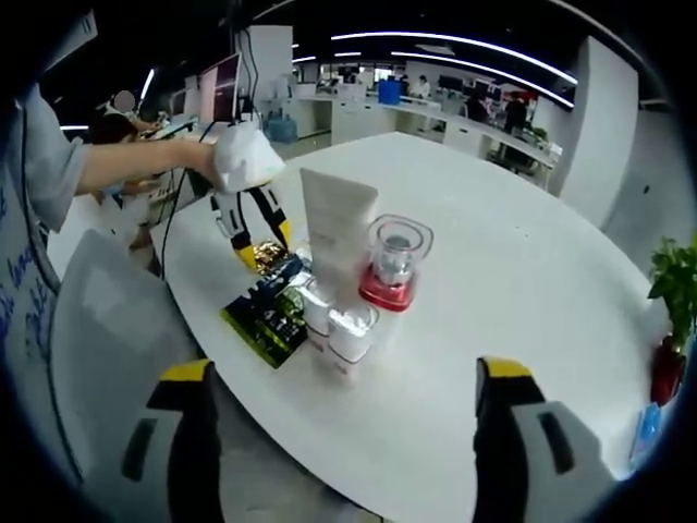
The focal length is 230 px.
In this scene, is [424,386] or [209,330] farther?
[209,330]

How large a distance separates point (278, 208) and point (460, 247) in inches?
12.48

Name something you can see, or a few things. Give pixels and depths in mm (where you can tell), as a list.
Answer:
- mask packet (265, 313): 273 mm
- potted plant (677, 294)
- gold sachet (265, 259): 344 mm
- white tube (337, 240): 156 mm

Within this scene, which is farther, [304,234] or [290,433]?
[304,234]

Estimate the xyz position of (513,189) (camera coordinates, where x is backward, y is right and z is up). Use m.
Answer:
(-0.628, 0.592, 0.257)

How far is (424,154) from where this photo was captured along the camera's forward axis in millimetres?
780

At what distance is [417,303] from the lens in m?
0.292

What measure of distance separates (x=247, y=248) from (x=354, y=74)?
490.6 centimetres

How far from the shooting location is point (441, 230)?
1.358 feet

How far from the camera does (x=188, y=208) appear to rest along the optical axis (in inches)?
18.48

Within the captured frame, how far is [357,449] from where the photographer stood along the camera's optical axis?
0.538ft

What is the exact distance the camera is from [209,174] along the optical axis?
0.773ft

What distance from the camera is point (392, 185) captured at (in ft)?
1.787

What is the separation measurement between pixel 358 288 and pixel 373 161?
0.613m

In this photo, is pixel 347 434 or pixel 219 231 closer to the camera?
pixel 347 434

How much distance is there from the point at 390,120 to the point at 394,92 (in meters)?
0.394

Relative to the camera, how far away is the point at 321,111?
3107mm

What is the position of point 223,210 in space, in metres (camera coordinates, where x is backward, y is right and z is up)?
(-0.257, -0.156, 0.064)
